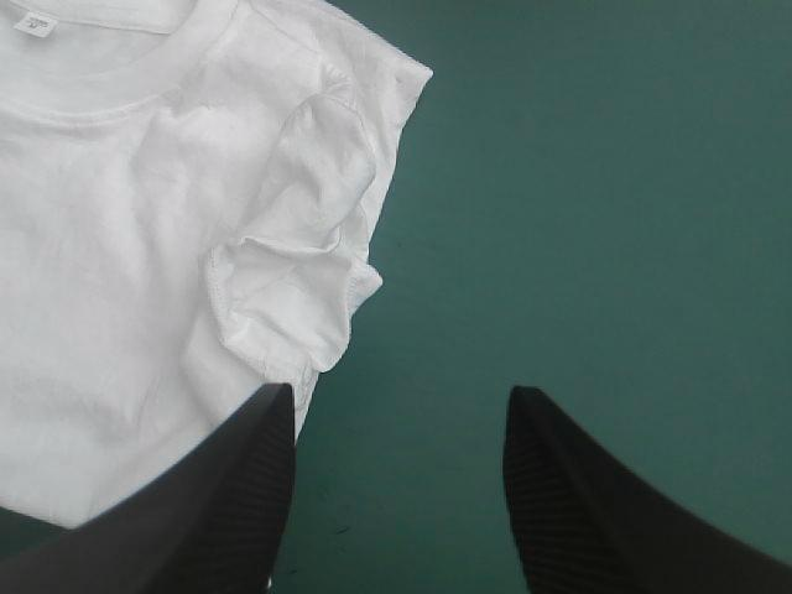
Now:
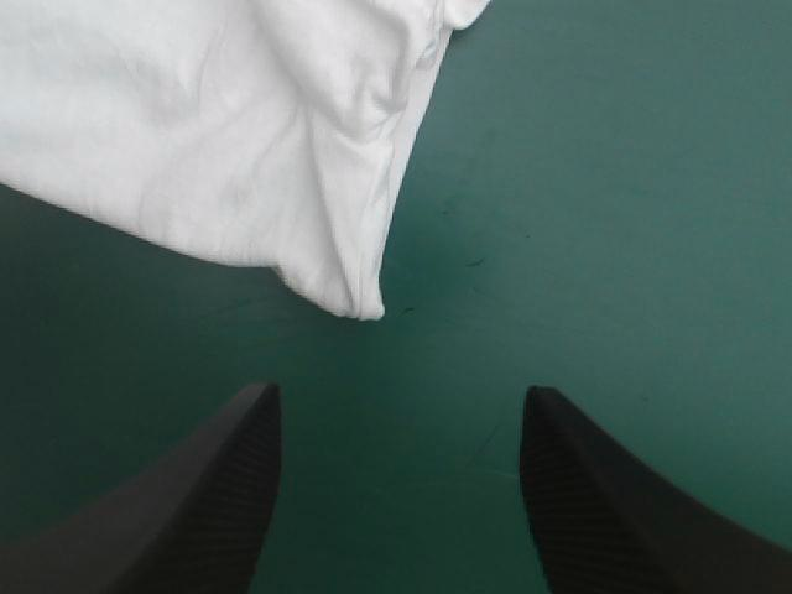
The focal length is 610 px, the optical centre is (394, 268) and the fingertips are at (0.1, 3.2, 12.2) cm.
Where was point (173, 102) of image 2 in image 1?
[120, 430]
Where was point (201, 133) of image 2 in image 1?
[138, 452]
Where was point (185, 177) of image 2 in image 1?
[124, 488]
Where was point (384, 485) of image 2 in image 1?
out of view
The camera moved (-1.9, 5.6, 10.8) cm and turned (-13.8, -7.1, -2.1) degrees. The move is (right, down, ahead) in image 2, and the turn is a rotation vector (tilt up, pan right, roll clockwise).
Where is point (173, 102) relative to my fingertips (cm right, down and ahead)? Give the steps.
In image 1: (120, 430)
Lens distortion: small
Corrected for the turn = (120, 430) rotated by (13.8, 7.1, 2.1) degrees = (211, 268)
Shift in y = 268 - 102 = 166 px
Pixels from centre = 268 - 268 = 0 px
Depth = (focal length · move down - pixels from centre · move ahead) / shift = (610 · 5.6 - 0 · 10.8) / 166 = (3416 - 0) / 166 = 3416 / 166 = 20.6 cm
Right of the camera = (x - centre x) · depth / focal length = (173 - 394) · 20.6 / 610 = -7.5 cm
Down from the camera = (y - centre y) · depth / focal length = (102 - 268) · 20.6 / 610 = -5.6 cm
Offset = (right, down, depth) - fingertips = (-7.5, -5.6, 20.6) - (0.1, 3.2, 12.2) = (-7.6, -8.8, 8.4) cm
Would the fingertips close on that exact spot? no
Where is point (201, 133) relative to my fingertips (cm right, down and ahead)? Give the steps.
In image 1: (138, 452)
Lens distortion: small
Corrected for the turn = (138, 452) rotated by (13.8, 7.1, 2.1) degrees = (228, 288)
Shift in y = 288 - 133 = 155 px
Pixels from centre = 288 - 268 = 20 px
Depth = (focal length · move down - pixels from centre · move ahead) / shift = (610 · 5.6 - 20 · 10.8) / 155 = (3416 - 216) / 155 = 3200 / 155 = 20.6 cm
Right of the camera = (x - centre x) · depth / focal length = (201 - 394) · 20.6 / 610 = -6.5 cm
Down from the camera = (y - centre y) · depth / focal length = (133 - 268) · 20.6 / 610 = -4.6 cm
Offset = (right, down, depth) - fingertips = (-6.5, -4.6, 20.6) - (0.1, 3.2, 12.2) = (-6.6, -7.8, 8.4) cm
Would the fingertips close on that exact spot? no
